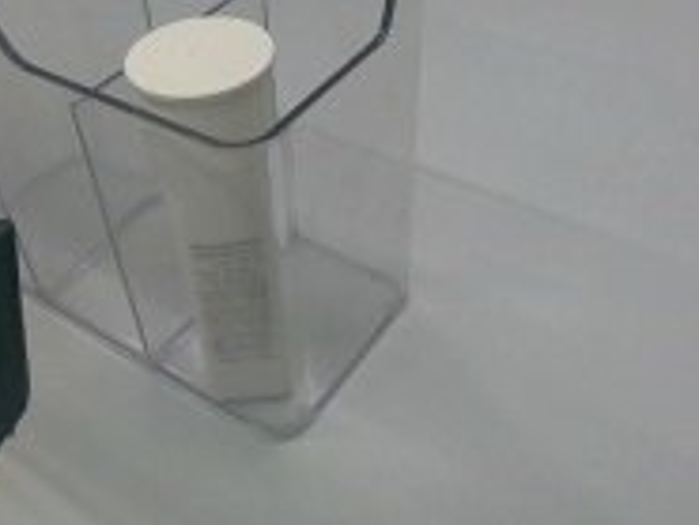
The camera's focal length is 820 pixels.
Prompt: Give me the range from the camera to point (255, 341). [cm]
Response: 17cm

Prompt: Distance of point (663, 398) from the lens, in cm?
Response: 20cm

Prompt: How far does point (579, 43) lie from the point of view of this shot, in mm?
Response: 305mm

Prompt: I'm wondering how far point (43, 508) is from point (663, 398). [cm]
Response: 14cm

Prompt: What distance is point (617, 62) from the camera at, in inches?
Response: 12in

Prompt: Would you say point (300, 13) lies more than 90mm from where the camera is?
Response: yes

